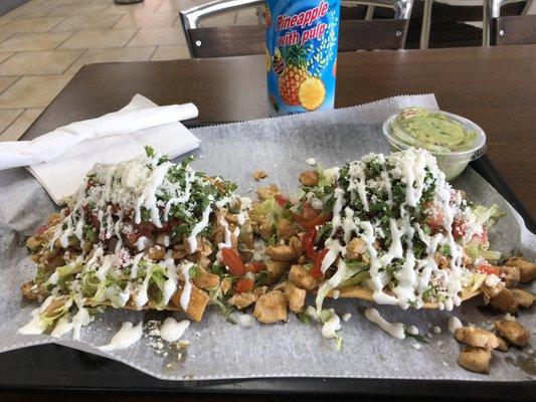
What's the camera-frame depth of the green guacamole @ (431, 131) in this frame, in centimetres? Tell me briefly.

About 50.0 centimeters.

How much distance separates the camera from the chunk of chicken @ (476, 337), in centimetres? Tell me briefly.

That's 38.5 centimeters.

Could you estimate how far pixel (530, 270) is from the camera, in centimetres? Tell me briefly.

It's roughly 41.4 centimeters from the lens.

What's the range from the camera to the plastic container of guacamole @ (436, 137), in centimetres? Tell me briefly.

49.4 centimeters, roughly.

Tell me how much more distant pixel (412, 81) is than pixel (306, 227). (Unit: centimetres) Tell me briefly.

My estimate is 16.2 centimeters.

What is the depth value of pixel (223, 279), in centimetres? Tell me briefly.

Roughly 42.5 centimeters.

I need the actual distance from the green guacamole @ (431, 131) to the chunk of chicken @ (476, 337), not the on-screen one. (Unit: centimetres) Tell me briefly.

Best guess: 16.8 centimeters.

